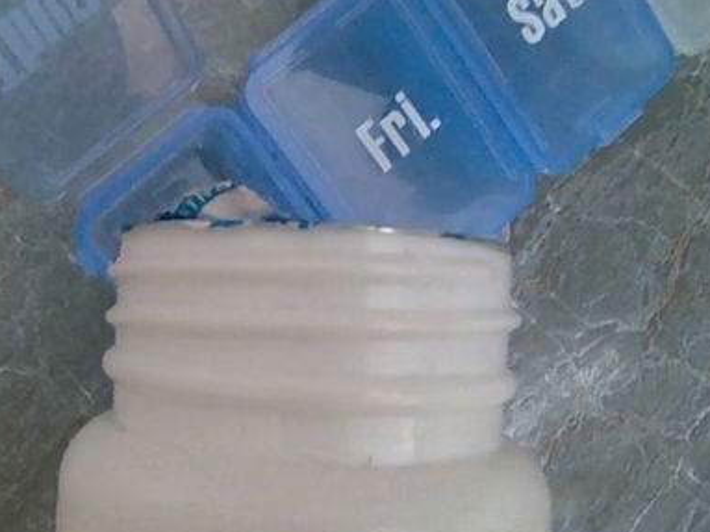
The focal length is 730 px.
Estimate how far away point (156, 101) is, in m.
0.113
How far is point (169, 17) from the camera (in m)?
0.111
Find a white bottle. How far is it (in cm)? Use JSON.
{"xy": [304, 531], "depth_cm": 5.2}
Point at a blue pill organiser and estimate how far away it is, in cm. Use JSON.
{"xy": [466, 71], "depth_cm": 9.9}
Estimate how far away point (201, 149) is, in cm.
9.7
